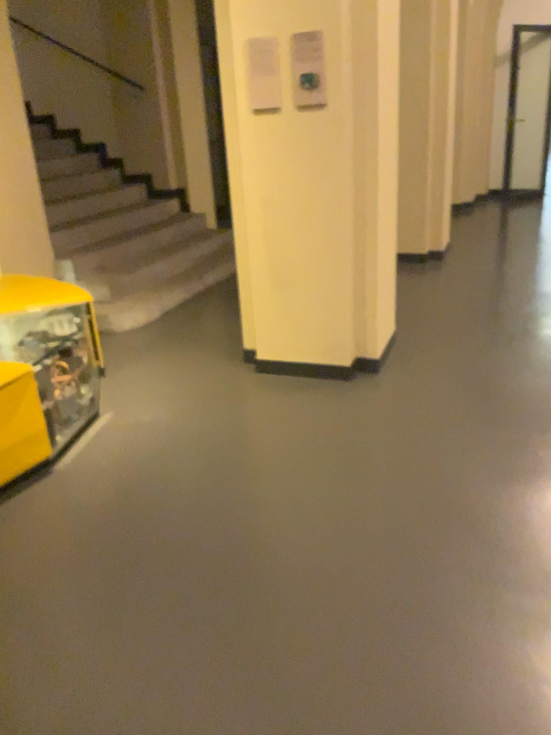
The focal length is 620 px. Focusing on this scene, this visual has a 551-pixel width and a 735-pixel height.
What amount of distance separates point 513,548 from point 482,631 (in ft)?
1.32

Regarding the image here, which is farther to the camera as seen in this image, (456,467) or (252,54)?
(252,54)

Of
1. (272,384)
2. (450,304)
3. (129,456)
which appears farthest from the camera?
(450,304)

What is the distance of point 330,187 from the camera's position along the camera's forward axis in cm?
303

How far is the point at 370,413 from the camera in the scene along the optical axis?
304cm

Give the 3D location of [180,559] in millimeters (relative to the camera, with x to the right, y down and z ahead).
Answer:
(-320, 687, 2123)

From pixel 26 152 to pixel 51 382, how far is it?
6.94 feet

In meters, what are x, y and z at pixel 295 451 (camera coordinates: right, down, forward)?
(0.10, 0.41, 2.76)

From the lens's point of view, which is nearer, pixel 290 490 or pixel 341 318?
pixel 290 490

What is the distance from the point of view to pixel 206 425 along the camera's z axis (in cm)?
303

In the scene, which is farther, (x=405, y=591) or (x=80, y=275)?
(x=80, y=275)

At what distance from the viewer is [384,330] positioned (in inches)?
136

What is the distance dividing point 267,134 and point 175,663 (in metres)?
2.37

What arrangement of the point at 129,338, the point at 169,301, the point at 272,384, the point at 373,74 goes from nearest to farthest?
the point at 373,74, the point at 272,384, the point at 129,338, the point at 169,301

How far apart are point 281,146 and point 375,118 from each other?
20.4 inches

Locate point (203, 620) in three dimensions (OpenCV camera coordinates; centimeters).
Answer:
(-21, 78, 185)

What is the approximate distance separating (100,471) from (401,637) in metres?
1.49

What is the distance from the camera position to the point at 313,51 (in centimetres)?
283

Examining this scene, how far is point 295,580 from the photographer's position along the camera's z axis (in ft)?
6.52

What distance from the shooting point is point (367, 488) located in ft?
8.02

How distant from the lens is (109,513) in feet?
7.84

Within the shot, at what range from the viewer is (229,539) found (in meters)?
2.20

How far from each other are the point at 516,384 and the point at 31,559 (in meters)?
2.46
